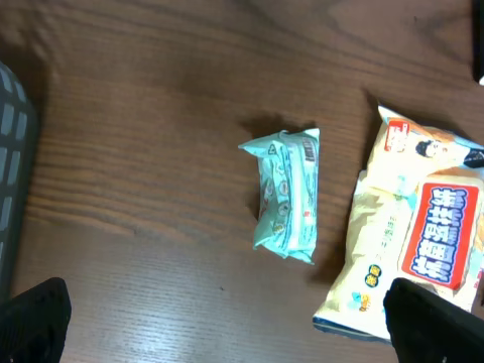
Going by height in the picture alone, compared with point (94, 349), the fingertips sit higher.
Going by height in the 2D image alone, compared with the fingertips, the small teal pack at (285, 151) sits higher.
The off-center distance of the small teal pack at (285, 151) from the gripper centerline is 5.3 centimeters right.
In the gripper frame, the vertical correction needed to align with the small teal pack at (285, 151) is 2.8 centimeters down.
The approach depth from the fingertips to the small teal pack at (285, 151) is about 19.2 centimeters.
